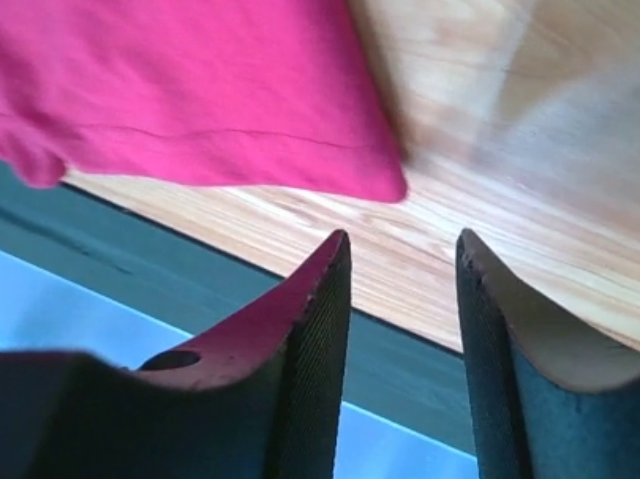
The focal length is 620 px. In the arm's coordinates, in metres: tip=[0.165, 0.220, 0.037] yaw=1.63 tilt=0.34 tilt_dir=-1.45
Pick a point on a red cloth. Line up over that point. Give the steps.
Red cloth: at (128, 3)
Spot straight below the gripper: (438, 163)
Gap right in the image ≈ -0.076 m
Gap up in the image ≈ 0.040 m
Image right, in the arm's axes = (cos(yaw), sin(yaw)) = (cos(1.63), sin(1.63)) = (-0.059, 0.998)
Image up, in the arm's axes = (-sin(yaw), cos(yaw)) = (-0.998, -0.059)
Move = gap right × image right + gap up × image up = -0.076 × (-0.059, 0.998) + 0.040 × (-0.998, -0.059) = (-0.035, -0.078) m
New position = tip + move = (0.165, 0.220) + (-0.035, -0.078) = (0.130, 0.142) m
Distance to move = √((-0.035)² + (-0.078)²) = 0.085 m
Lined up before moving (within 0.02 m)? 0.085 ≥ 0.02, so no
